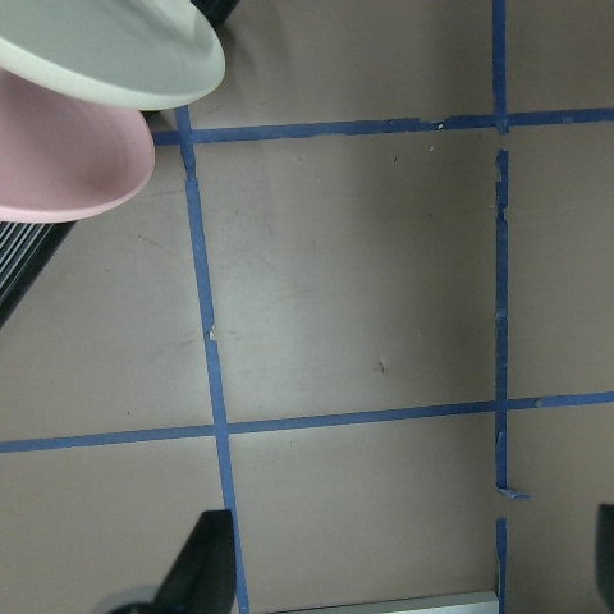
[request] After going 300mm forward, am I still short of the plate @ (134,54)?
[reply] no
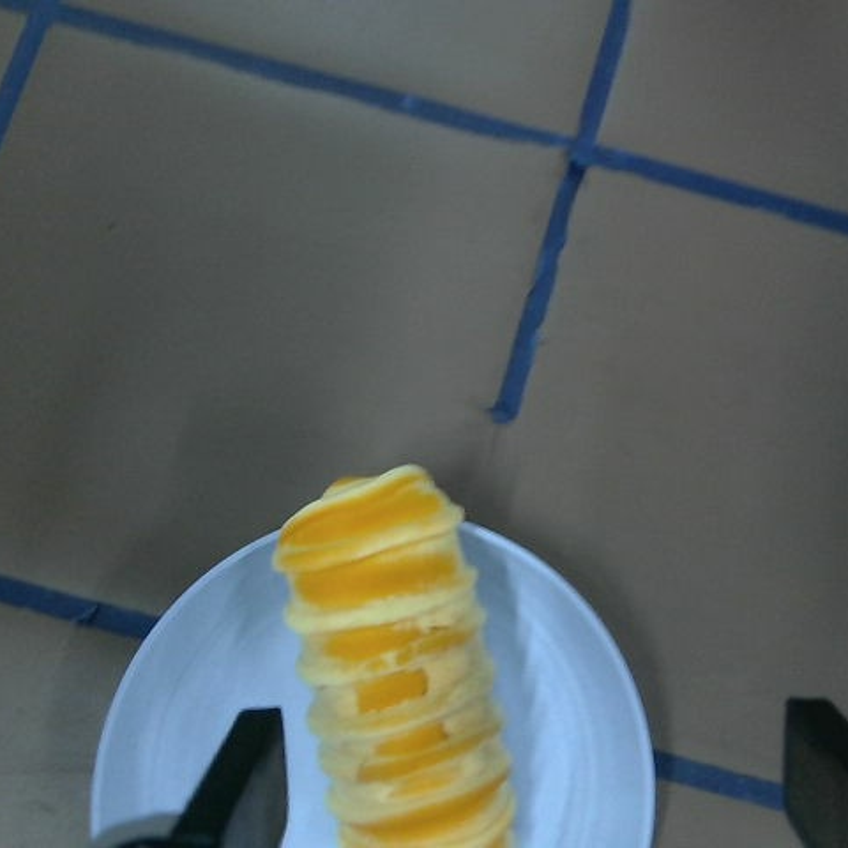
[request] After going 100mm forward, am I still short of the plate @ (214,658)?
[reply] yes
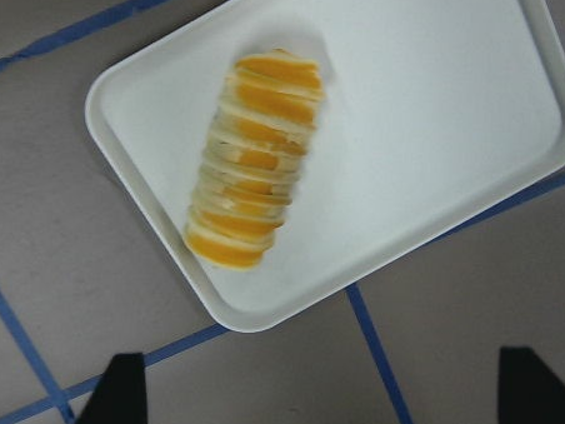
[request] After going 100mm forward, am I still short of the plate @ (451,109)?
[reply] yes
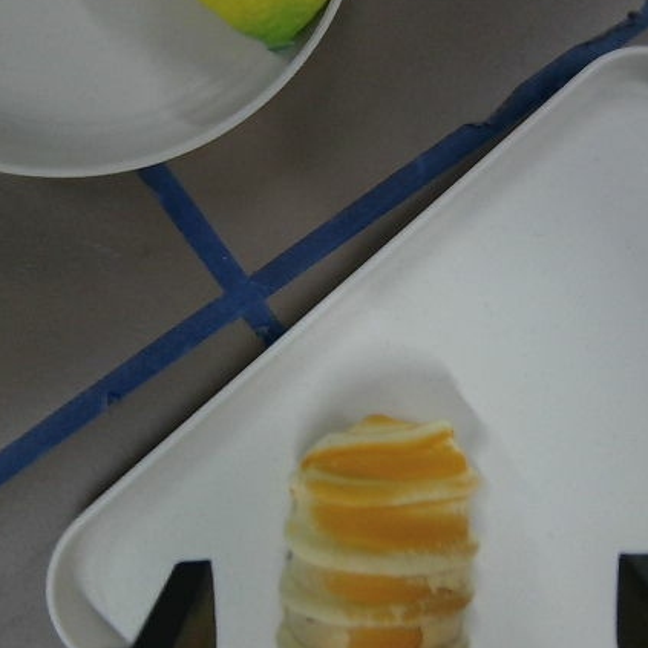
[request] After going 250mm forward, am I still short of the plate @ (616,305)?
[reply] no
